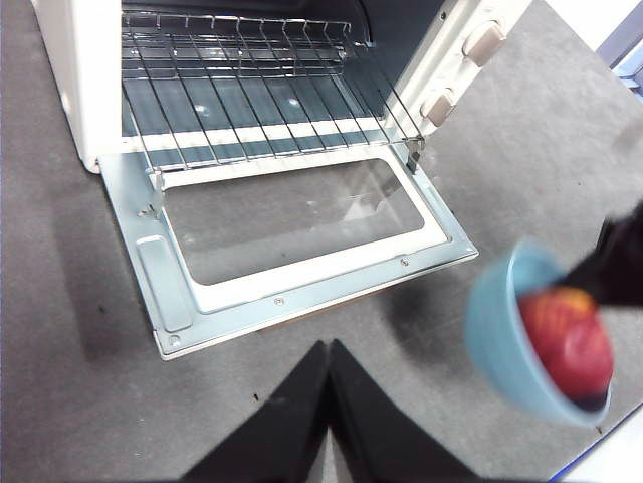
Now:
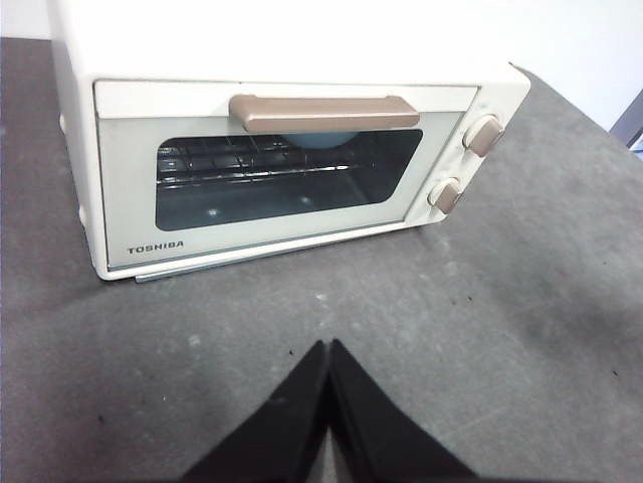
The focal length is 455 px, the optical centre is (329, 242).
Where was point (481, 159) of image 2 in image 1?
[479, 70]
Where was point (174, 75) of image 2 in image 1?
out of view
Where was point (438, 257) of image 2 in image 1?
[424, 170]
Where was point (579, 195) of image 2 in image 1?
[561, 116]
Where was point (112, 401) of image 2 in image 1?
[111, 294]
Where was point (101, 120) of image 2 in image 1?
out of view
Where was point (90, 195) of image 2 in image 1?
[83, 80]
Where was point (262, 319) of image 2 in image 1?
[255, 222]
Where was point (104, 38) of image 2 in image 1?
out of view
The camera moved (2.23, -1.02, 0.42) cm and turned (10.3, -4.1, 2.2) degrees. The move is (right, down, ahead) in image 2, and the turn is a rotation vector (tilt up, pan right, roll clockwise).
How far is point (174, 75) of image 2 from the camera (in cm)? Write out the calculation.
Same point in image 1: out of view, so can't triangulate
Estimated depth ~ 25.4 cm
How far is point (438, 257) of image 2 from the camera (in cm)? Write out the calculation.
Same point in image 1: (424, 170)
Lens distortion: small
With the camera's turn undone = (424, 170) rotated by (-10.3, 4.1, -2.2) degrees = (456, 248)
Shift in x = 456 - 438 = 18 px
Pixels from centre = 456 - 329 = 127 px
Depth = (focal length * move right - pixels from centre * move ahead) / shift = (455 * 2.23 - 127 * 0.42) / 18 = (1014.65 - 53.34) / 18 = 961.31 / 18 = 53.4 cm
